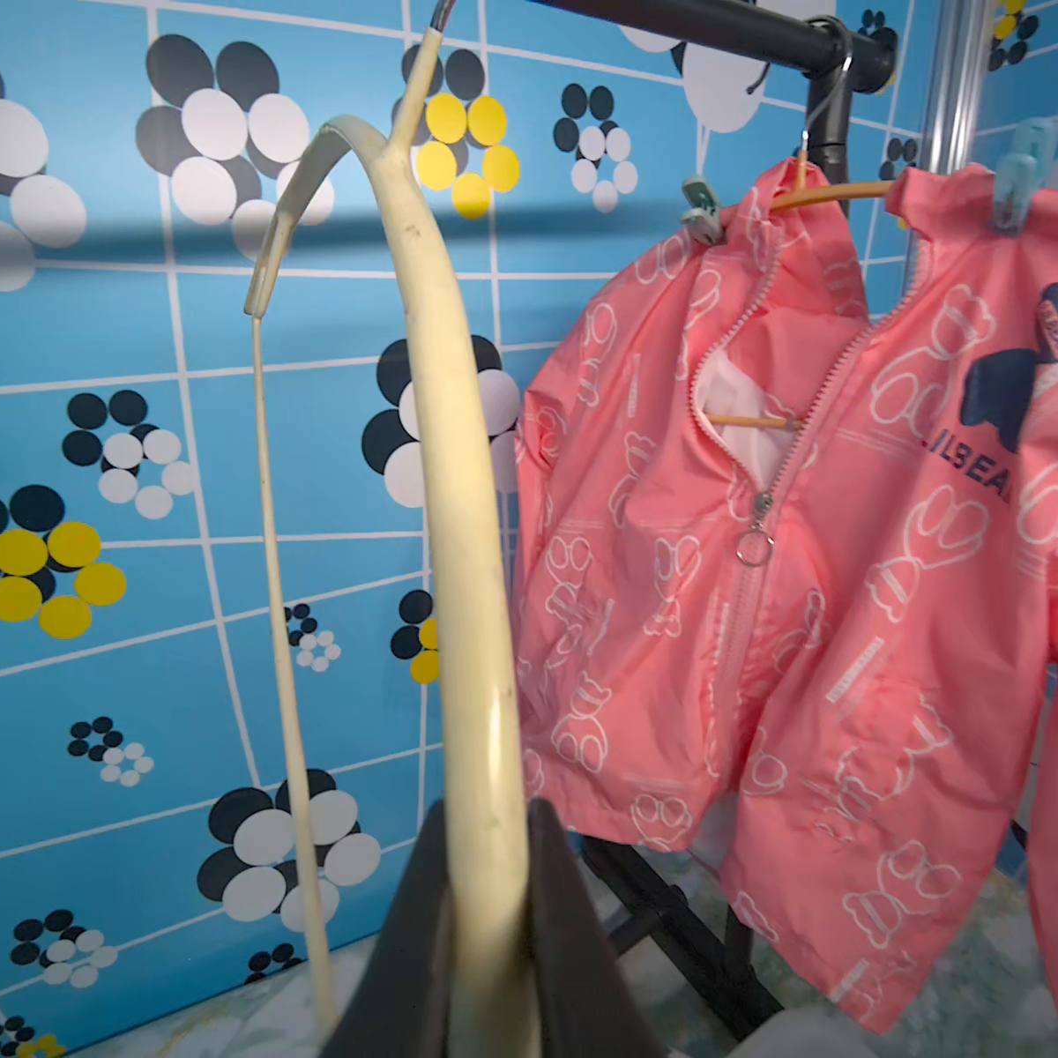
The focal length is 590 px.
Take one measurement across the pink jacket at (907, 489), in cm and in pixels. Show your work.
Actual size ≈ 43.8 cm
Endpoints: (907, 172), (907, 1003)
Size in pixels = 1003 - 172 = 831 px
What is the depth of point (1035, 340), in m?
0.262
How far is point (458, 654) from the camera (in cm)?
8.3
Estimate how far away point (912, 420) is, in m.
0.298
